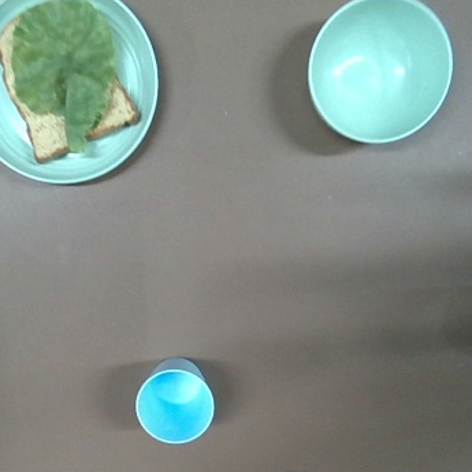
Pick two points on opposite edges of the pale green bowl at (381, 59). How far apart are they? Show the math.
Real size ≈ 13.1 cm
Edge pixels: (309, 67), (452, 67)
Apparent size = 452 − 309 = 143 px
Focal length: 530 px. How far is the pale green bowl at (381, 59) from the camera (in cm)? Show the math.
Depth = focal length × real size / apparent size = 530 × 13.1 / 143 = 48.6 cm
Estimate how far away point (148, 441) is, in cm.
61.8
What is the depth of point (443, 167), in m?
0.561
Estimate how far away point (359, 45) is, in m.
0.527
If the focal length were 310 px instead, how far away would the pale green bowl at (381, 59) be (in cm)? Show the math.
Depth = focal length × real size / apparent size = 310 × 13.1 / 143 = 28.4 cm
